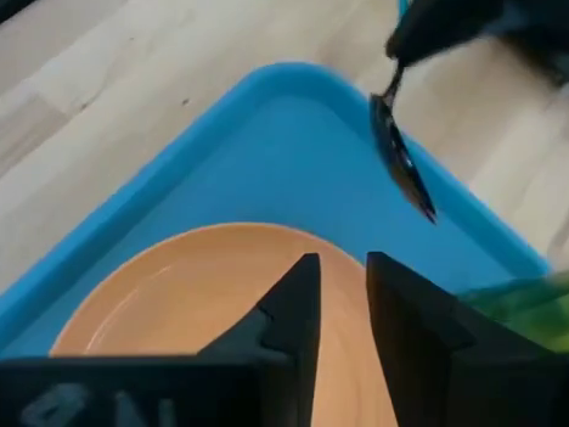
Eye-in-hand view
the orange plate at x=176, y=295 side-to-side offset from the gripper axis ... Left: 105 millimetres
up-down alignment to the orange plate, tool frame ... Down: 98 millimetres
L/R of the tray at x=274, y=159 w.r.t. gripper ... Left
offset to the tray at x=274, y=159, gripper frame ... Left: 42 millimetres, then down: 22 millimetres, then forward: 226 millimetres
